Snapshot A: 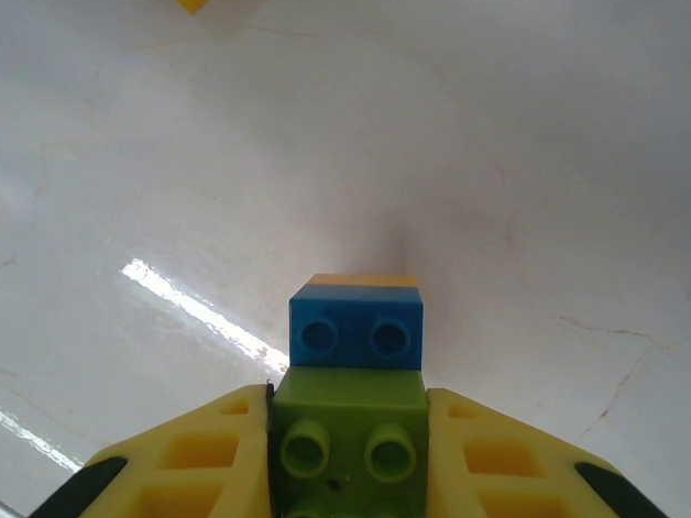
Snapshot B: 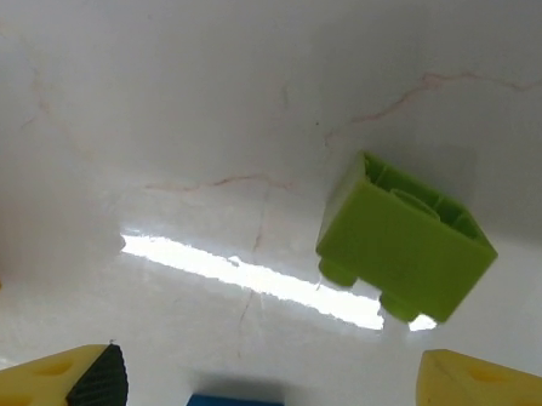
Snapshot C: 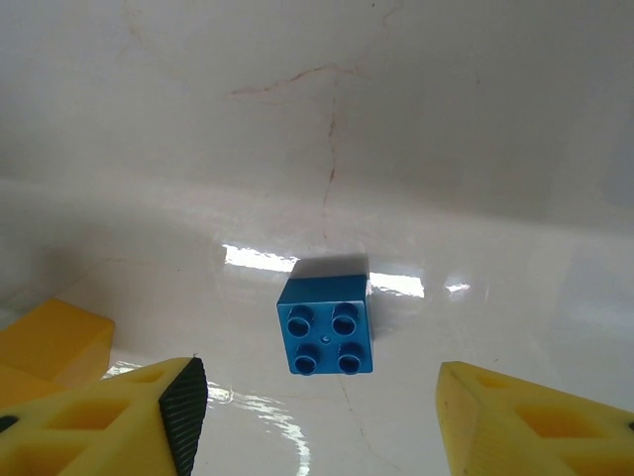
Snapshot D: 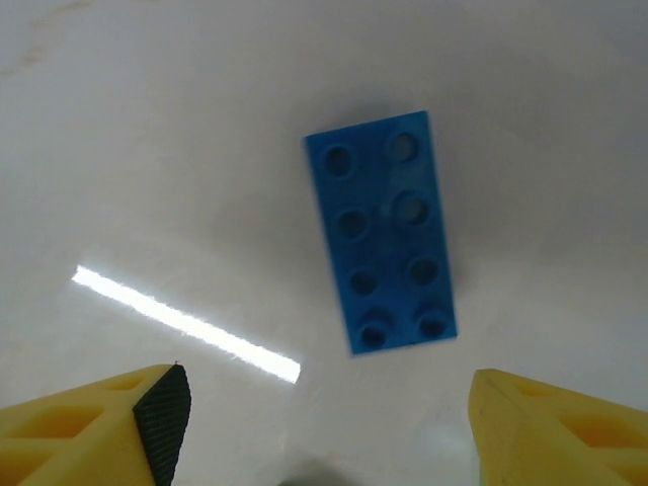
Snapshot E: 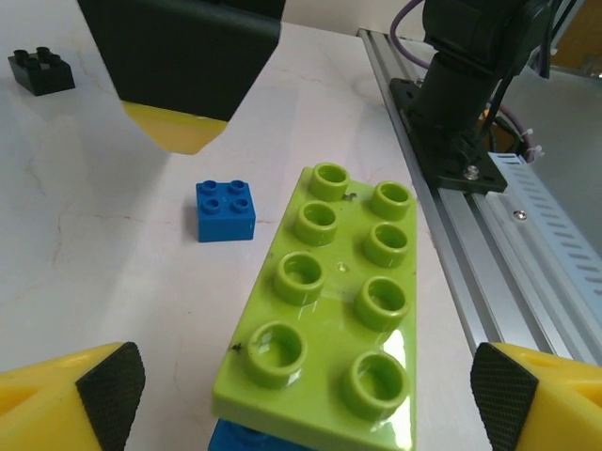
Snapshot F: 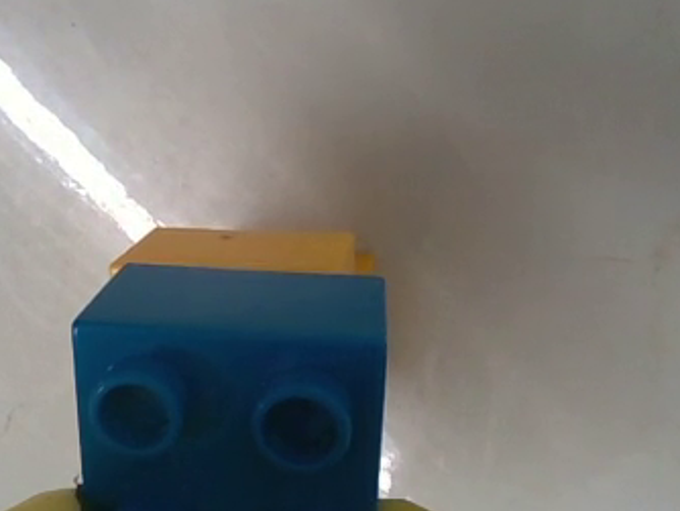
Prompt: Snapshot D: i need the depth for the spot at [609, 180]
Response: 116 millimeters.

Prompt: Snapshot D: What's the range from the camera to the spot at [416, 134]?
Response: 95 millimeters.

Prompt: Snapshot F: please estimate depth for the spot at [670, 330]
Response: 158 millimeters.

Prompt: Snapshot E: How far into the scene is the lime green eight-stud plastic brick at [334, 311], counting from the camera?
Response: 67 millimeters.

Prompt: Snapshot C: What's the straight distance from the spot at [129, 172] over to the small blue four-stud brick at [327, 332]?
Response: 96 millimeters.

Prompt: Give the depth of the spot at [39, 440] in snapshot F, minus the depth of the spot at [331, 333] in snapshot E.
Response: 123 millimeters.

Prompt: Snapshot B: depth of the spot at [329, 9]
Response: 115 millimeters.

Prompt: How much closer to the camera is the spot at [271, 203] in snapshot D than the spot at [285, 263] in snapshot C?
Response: 31 millimeters.

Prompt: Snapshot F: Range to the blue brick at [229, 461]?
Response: 78 millimeters.

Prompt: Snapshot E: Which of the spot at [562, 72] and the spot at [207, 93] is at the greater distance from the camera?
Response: The spot at [562, 72].

